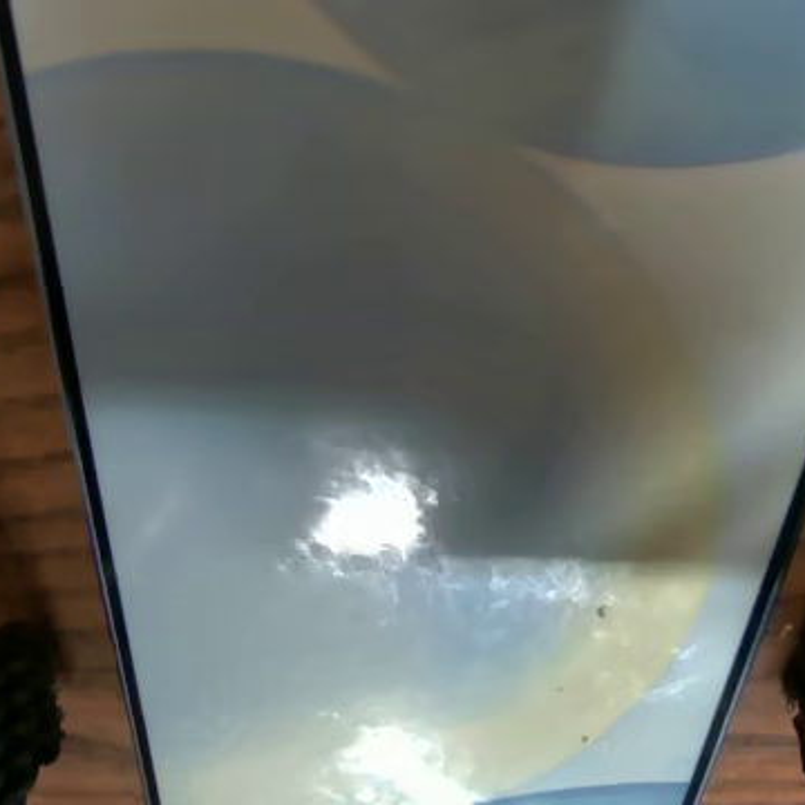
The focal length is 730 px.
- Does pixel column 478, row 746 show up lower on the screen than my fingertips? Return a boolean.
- True
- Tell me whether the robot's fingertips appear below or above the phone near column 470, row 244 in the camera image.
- Below
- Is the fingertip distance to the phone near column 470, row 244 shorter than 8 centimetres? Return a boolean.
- True
